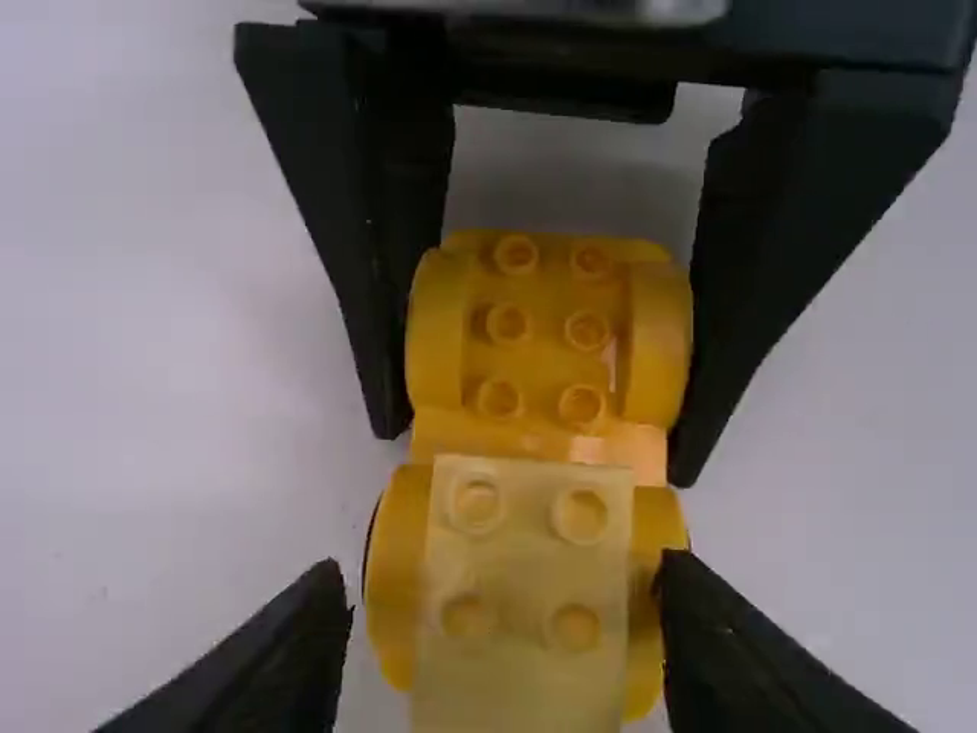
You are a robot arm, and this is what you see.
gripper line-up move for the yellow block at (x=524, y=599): Right 0.3 cm / down 0.1 cm.
